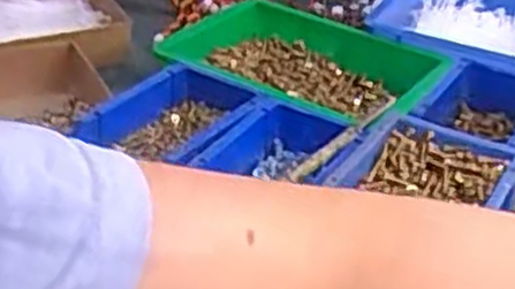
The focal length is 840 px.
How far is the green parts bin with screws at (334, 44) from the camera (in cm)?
83.6
